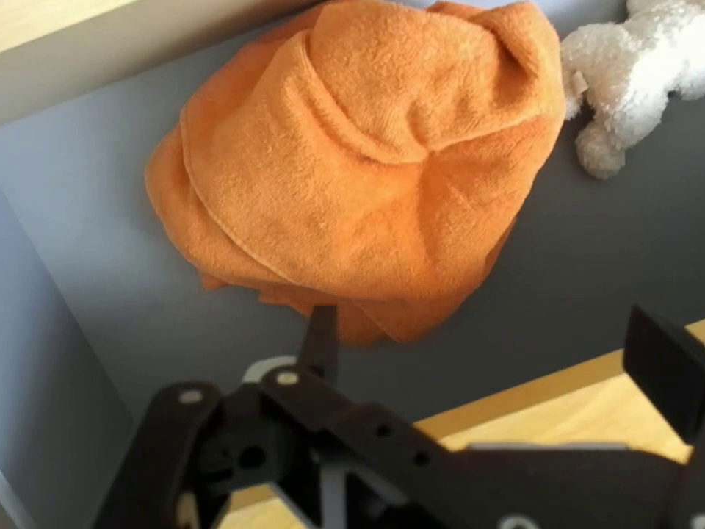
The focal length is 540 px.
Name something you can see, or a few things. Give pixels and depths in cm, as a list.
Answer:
- toy [659,70]: 38.4 cm
- cloth [358,162]: 32.7 cm

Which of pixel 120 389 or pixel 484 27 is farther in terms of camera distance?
pixel 120 389

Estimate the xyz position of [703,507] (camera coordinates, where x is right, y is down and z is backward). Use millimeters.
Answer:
(46, 32, -69)

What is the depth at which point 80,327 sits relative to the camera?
0.47 metres

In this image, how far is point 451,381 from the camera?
468 millimetres

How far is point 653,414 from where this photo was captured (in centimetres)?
28.1

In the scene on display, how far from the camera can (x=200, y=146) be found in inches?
14.13

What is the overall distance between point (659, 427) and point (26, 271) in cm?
45.6

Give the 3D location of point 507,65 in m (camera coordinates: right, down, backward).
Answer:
(0.086, -0.111, -0.298)

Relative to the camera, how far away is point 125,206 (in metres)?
0.45

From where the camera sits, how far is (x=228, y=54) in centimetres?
41.7

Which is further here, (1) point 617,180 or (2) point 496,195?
(1) point 617,180

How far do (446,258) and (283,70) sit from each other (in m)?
0.15

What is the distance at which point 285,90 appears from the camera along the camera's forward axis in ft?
1.03

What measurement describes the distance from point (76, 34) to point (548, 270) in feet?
1.20

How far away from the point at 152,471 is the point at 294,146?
253mm

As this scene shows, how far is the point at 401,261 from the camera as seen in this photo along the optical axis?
1.139 ft

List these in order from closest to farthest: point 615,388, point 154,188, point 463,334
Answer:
1. point 615,388
2. point 154,188
3. point 463,334
